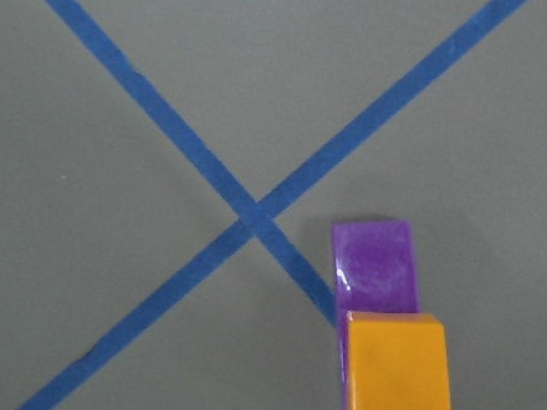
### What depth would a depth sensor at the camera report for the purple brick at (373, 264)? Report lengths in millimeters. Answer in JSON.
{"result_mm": 214}

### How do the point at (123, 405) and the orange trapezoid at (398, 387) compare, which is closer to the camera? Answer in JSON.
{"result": "orange trapezoid at (398, 387)"}

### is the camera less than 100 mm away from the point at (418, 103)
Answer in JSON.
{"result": false}

